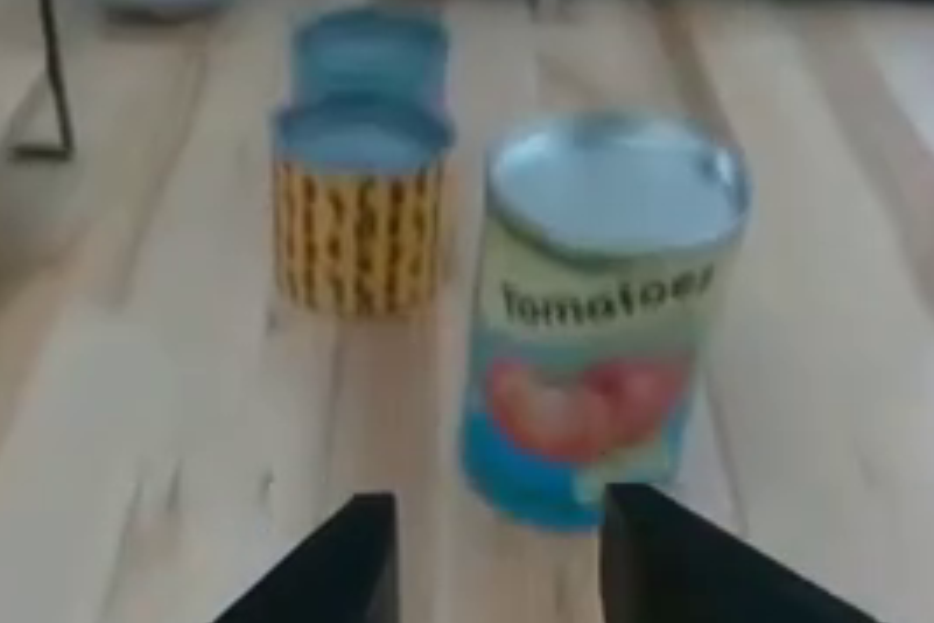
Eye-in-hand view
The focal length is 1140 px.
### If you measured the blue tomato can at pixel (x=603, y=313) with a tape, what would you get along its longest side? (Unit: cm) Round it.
12 cm

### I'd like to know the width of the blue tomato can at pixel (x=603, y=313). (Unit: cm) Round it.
6 cm

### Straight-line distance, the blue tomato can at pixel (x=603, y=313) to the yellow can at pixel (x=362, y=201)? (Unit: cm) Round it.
12 cm

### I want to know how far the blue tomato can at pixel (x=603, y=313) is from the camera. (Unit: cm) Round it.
28 cm

